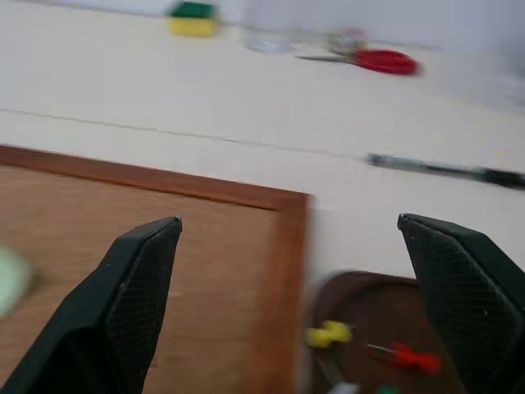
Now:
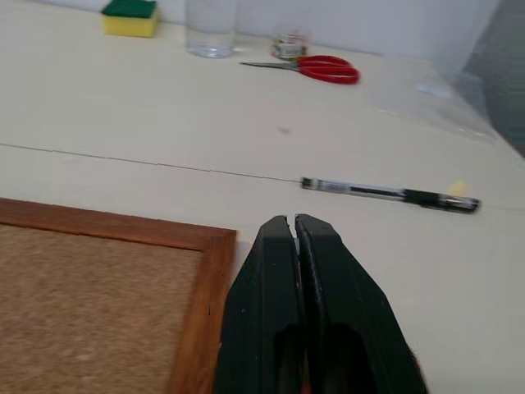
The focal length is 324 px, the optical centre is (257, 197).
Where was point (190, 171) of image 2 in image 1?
[257, 147]
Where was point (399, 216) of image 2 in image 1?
[478, 194]
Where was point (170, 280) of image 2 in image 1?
[249, 234]
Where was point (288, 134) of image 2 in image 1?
[351, 117]
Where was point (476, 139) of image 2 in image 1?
out of view
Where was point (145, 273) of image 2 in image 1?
[225, 227]
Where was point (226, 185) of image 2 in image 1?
[293, 159]
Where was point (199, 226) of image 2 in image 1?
[274, 189]
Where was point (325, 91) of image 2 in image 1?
[384, 81]
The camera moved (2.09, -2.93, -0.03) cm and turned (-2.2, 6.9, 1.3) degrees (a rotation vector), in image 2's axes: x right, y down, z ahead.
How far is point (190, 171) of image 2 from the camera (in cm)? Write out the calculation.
Match in image 1: (257, 147)
Lens distortion: small
Corrected for the turn = (257, 147) rotated by (2.2, -6.9, -1.3) degrees = (216, 134)
Shift in y = 134 - 171 = -37 px
Pixels from centre = 134 - 197 = -63 px
Depth = (focal length * move down - pixels from centre * move ahead) / shift = (324 * (-2.93) - (-63) * (-0.03)) / (-37) = (-949.32 - 1.89) / (-37) = -951.21 / (-37) = 25.7 cm
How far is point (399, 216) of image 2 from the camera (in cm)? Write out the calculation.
Match in image 1: (478, 194)
Lens distortion: small
Corrected for the turn = (478, 194) rotated by (2.2, -6.9, -1.3) degrees = (425, 178)
Shift in y = 178 - 216 = -38 px
Pixels from centre = 178 - 197 = -19 px
Depth = (focal length * move down - pixels from centre * move ahead) / shift = (324 * (-2.93) - (-19) * (-0.03)) / (-38) = (-949.32 - 0.57) / (-38) = -949.89 / (-38) = 25.0 cm
